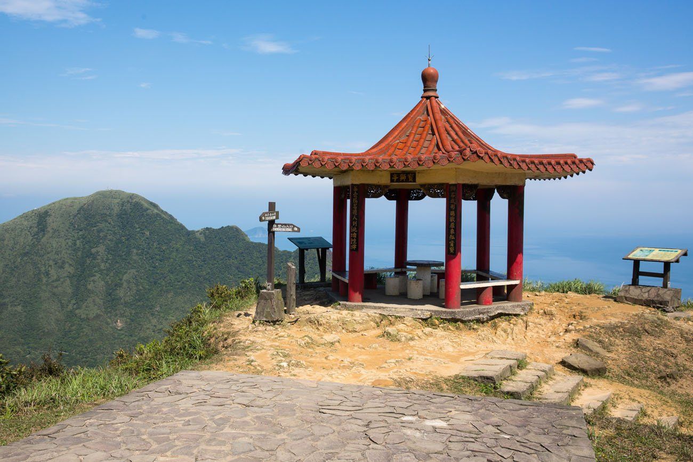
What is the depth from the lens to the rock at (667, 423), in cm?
759.8
